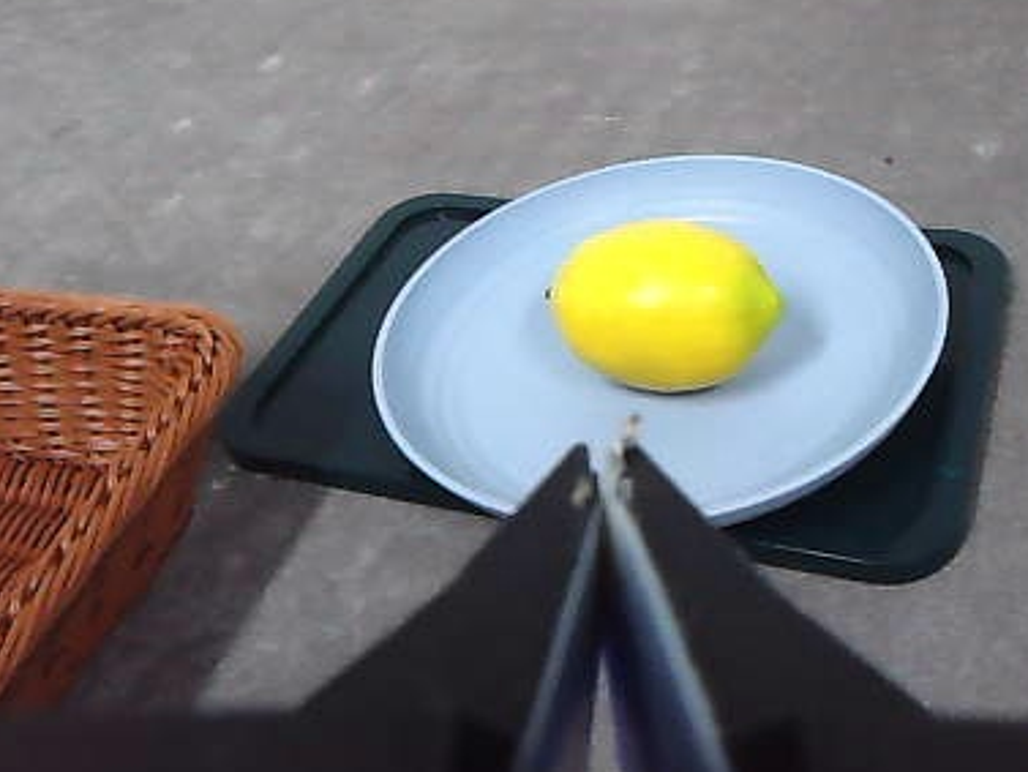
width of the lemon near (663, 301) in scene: 66 millimeters
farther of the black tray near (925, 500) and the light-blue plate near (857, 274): The light-blue plate
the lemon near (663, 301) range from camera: 385 millimeters
